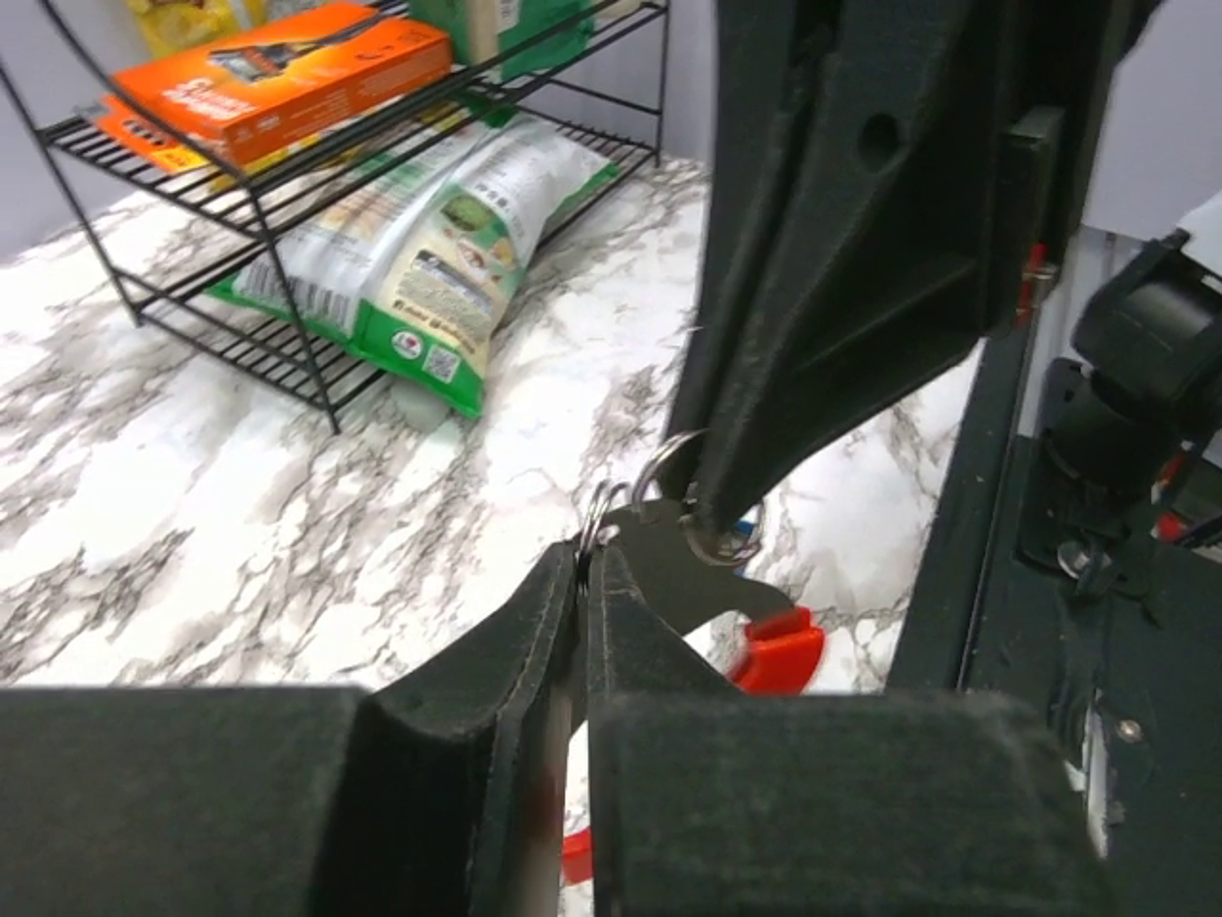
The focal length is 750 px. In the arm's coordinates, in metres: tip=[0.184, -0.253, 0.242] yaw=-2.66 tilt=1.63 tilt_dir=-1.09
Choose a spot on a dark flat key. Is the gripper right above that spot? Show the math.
Dark flat key: at (673, 575)
Going straight down, the gripper lands at: (590, 879)
Gap right in the picture ≈ 0.019 m
Gap up in the picture ≈ 0.007 m
Picture right, in the arm's axes = (cos(yaw), sin(yaw)) = (cos(-2.66), sin(-2.66)) = (-0.886, -0.463)
Picture up, in the arm's axes = (-sin(yaw), cos(yaw)) = (0.463, -0.886)
Move = gap right × picture right + gap up × picture up = 0.019 × (-0.886, -0.463) + 0.007 × (0.463, -0.886) = (-0.014, -0.015) m
New position = tip + move = (0.184, -0.253) + (-0.014, -0.015) = (0.170, -0.268) m
Distance to move = √((-0.014)² + (-0.015)²) = 0.021 m
Lined up (within 0.02 m)? 0.021 ≥ 0.02, so no
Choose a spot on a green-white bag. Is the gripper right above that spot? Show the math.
Green-white bag: at (449, 251)
Going straight down, the gripper lands at: (590, 879)
Gap right in the picture ≈ -0.094 m
Gap up in the picture ≈ 0.331 m
Picture right, in the arm's axes = (cos(yaw), sin(yaw)) = (cos(-2.66), sin(-2.66)) = (-0.886, -0.463)
Picture up, in the arm's axes = (-sin(yaw), cos(yaw)) = (0.463, -0.886)
Move = gap right × picture right + gap up × picture up = -0.094 × (-0.886, -0.463) + 0.331 × (0.463, -0.886) = (0.237, -0.250) m
New position = tip + move = (0.184, -0.253) + (0.237, -0.250) = (0.421, -0.503) m
Distance to move = √(0.237² + (-0.250)²) = 0.344 m
Lined up (within 0.02 m)? 0.344 ≥ 0.02, so no
